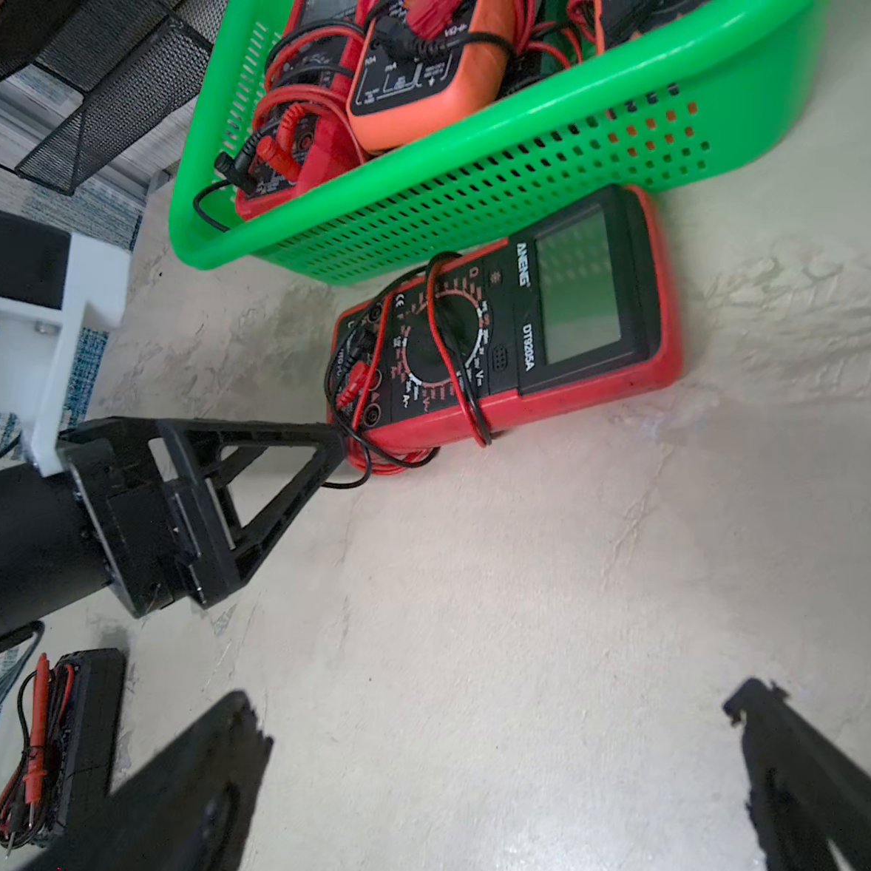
**Question:** If the image were flipped so that left becomes right, which side of the orange multimeter at pixel [424, 84] would the red-cased multimeter at pixel [557, 306] be on, left or right?
**Answer:** left

**Question:** Suppose a pointer is wrongly resting on the orange multimeter at pixel [424, 84] instead of the red-cased multimeter at pixel [557, 306]. To fix it, should it slide left or right in the picture?
**Answer:** right

**Question:** In a per-half count of items, which half's total, left or right, does the basket at pixel [665, 112] not add to?
**Answer:** left

